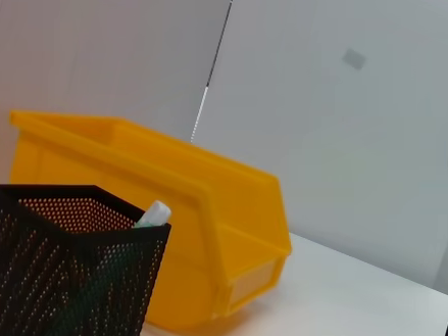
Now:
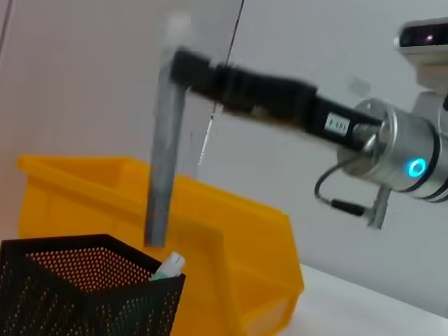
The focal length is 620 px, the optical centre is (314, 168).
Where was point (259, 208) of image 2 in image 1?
[249, 172]
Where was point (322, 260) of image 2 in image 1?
[314, 231]
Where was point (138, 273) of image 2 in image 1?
[121, 221]
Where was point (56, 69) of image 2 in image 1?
[51, 28]
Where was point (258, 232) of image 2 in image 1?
[248, 195]
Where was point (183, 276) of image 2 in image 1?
[168, 225]
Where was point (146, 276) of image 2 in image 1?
[129, 224]
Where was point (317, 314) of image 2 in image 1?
[306, 279]
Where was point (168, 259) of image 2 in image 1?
[152, 209]
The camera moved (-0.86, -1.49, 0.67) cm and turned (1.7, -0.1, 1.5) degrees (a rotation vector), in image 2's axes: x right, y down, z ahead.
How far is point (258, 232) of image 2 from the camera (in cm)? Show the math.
In image 1: (248, 195)
Lens distortion: small
Corrected for the turn = (248, 195) rotated by (-1.7, 0.1, -1.5) degrees = (250, 215)
Parallax in y = 215 − 232 = -17 px
Pixels from centre = 215 − 168 = 47 px
Depth = (focal length × move down − pixels from centre × move ahead) ÷ parallax = (620 × (-1.49) − 47 × 0.67) ÷ (-17) = (-923.8 − 31.49) ÷ (-17) = -955.29 ÷ (-17) = 56.2 cm
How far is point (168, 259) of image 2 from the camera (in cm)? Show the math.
In image 1: (152, 209)
Lens distortion: small
Corrected for the turn = (152, 209) rotated by (-1.7, 0.1, -1.5) degrees = (154, 232)
Parallax in y = 232 − 259 = -27 px
Pixels from centre = 232 − 168 = 64 px
Depth = (focal length × move down − pixels from centre × move ahead) ÷ parallax = (620 × (-1.49) − 64 × 0.67) ÷ (-27) = (-923.8 − 42.88) ÷ (-27) = -966.68 ÷ (-27) = 35.8 cm
